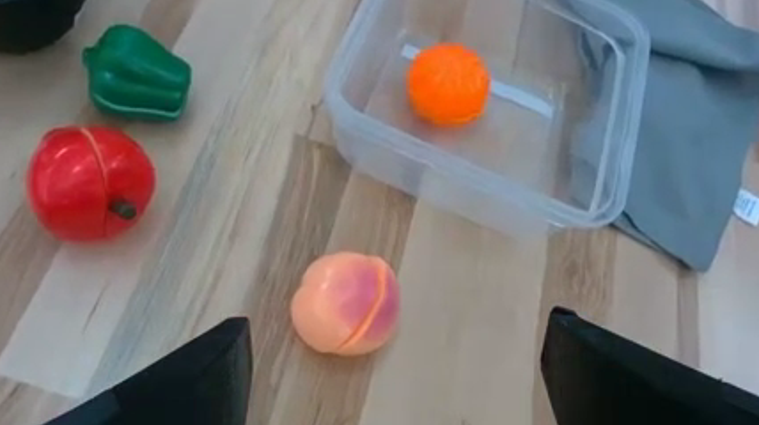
<question>In 3D, how far are the fingertips from the red fruit near <93, 169>?</question>
<answer>About 20.6 cm.</answer>
<question>Side of the orange toy fruit near <447, 77> with respect to the end effector: left or right?</question>
<answer>Right.</answer>
<question>How far must you still advance to be level with the orange toy fruit near <447, 77>?</question>
<answer>About 26.5 cm.</answer>
<question>In the gripper frame, how far must I translate up or down so I'm aligned with the orange toy fruit near <447, 77>?</question>
<answer>3.0 cm up.</answer>
